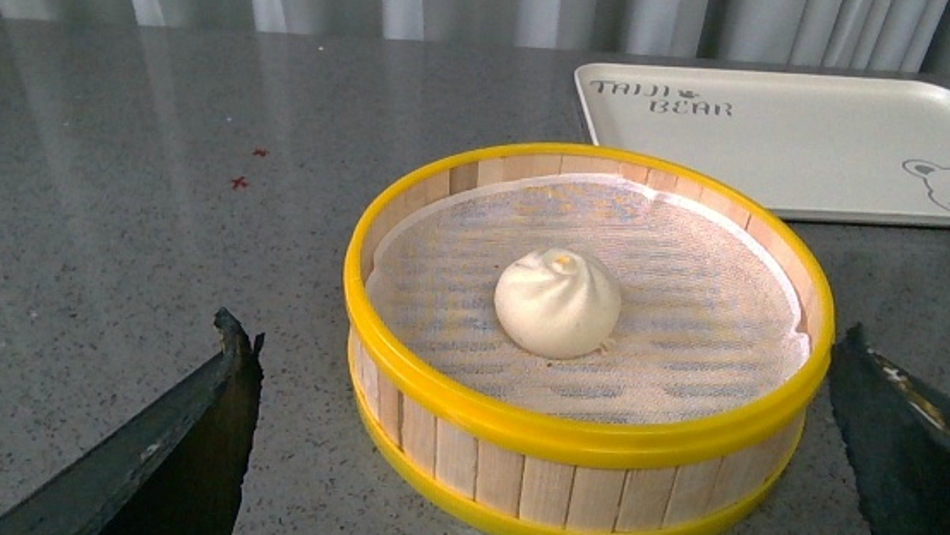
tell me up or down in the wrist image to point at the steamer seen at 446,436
down
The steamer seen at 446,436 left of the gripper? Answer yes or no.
yes
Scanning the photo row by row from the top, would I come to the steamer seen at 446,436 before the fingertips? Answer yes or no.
no
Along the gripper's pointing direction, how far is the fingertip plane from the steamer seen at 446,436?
96 mm
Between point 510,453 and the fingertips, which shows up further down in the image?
point 510,453
